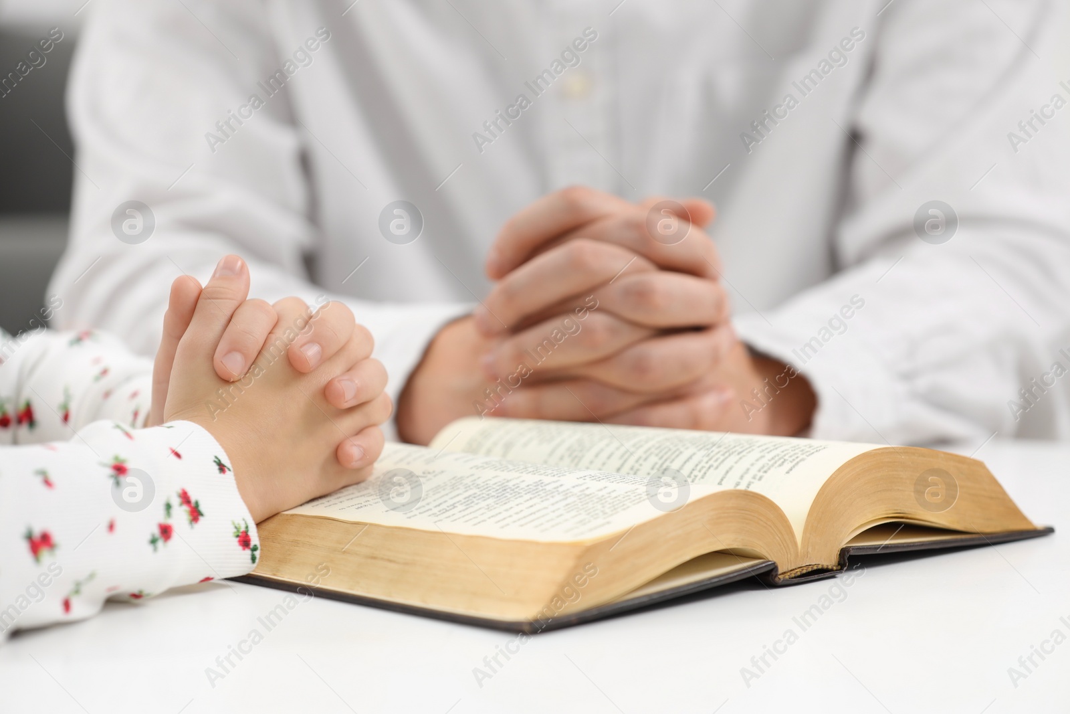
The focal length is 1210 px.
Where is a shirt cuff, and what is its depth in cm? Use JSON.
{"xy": [192, 508], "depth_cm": 44.6}
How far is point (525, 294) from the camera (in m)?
0.657
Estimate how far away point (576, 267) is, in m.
0.640
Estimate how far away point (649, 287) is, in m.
0.633
